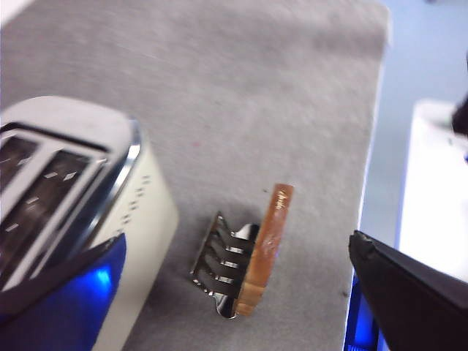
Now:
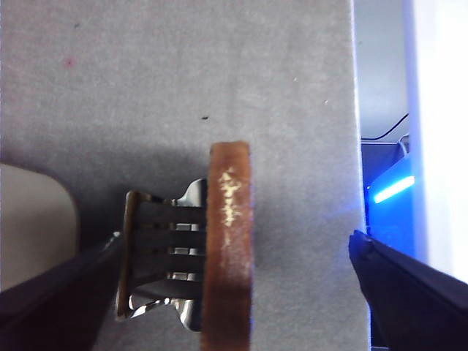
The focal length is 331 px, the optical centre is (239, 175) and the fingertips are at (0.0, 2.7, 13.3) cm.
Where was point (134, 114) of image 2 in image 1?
[224, 179]
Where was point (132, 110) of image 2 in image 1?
[224, 176]
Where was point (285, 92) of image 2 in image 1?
[317, 189]
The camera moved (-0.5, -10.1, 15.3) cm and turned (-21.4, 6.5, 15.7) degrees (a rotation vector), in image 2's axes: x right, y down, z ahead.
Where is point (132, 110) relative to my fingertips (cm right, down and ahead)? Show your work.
Same point in image 1: (224, 176)
Lens distortion: small
With the camera's turn undone = (224, 176) rotated by (21.4, -6.5, -15.7) degrees = (167, 57)
Shift in y = 57 - 110 = -53 px
Pixels from centre = 57 - 175 = -118 px
Depth = (focal length × move down - pixels from centre × move ahead) / shift = (331 × (-10.1) - (-118) × 15.3) / (-53) = (-3343.1 - (-1805.4)) / (-53) = -1537.7 / (-53) = 29.0 cm
Right of the camera = (x - centre x) × depth / focal length = (132 - 239) × 29.0 / 331 = -9.4 cm
Down from the camera = (y - centre y) × depth / focal length = (110 - 175) × 29.0 / 331 = -5.7 cm
From the fingertips = (right, down, depth) - fingertips = (-9.4, -5.7, 29.0) - (0.0, 2.7, 13.3) = (-9.4, -8.4, 15.7) cm
Between the fingers? no
